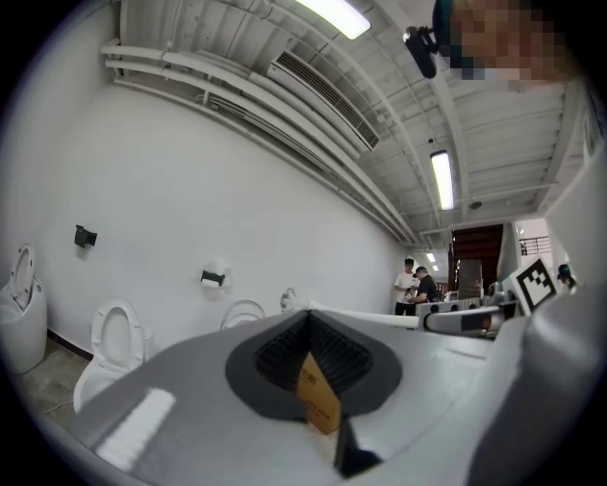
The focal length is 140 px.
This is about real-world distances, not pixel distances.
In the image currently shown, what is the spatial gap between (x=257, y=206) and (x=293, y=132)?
0.806m

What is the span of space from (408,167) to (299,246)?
1820mm

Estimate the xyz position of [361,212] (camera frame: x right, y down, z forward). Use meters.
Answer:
(0.980, -0.524, 2.338)

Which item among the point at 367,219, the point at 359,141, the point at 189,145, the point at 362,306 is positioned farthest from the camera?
the point at 367,219

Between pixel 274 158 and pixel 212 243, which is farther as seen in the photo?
pixel 274 158

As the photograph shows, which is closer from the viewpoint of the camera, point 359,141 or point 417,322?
point 417,322

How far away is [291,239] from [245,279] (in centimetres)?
60.4

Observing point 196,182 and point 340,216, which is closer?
point 196,182

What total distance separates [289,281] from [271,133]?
5.210ft

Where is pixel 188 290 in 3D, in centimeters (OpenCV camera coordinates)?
(-88.6, 36.4, 91.5)

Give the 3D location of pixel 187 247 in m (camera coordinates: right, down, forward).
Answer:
(-0.893, 0.038, 0.940)

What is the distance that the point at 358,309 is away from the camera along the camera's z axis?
2.086m

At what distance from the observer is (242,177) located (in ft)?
4.045

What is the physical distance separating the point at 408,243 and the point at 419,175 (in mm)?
2154

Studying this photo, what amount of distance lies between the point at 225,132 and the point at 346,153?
50.53 inches

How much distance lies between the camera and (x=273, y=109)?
103.3 centimetres

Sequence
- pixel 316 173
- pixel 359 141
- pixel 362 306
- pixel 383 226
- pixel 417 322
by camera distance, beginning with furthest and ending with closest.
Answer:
pixel 383 226
pixel 362 306
pixel 316 173
pixel 359 141
pixel 417 322

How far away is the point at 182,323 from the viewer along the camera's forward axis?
85.0cm

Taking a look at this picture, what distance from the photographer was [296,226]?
154.0 centimetres

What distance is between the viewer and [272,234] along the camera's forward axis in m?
1.370

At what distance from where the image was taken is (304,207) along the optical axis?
162.1cm

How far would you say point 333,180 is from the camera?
184.6 cm

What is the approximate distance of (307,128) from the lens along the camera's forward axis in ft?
3.712
